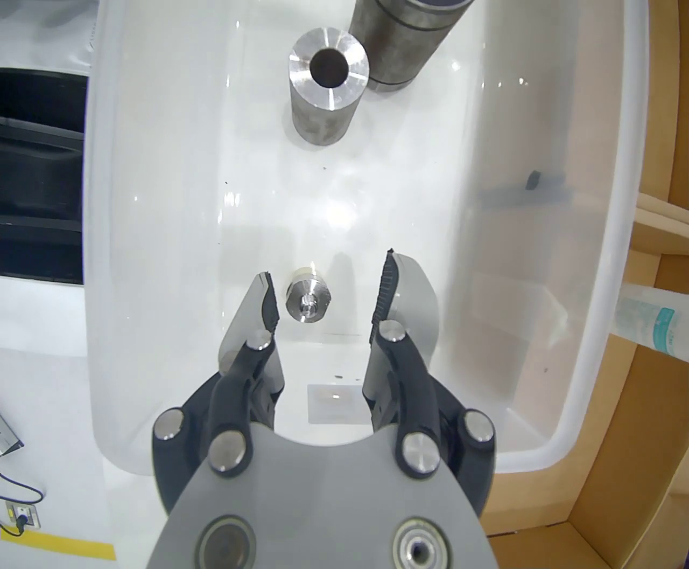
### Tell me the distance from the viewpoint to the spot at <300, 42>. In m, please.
Estimated at 0.110 meters.

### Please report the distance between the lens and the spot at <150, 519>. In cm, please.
Estimated at 20.0 centimeters.

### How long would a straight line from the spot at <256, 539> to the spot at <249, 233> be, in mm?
Somewhere around 153 millimeters.

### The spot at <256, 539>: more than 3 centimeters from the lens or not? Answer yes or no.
Yes

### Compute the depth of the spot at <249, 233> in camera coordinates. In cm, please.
16.9 centimeters or so.

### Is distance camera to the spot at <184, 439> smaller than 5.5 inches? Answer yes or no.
Yes

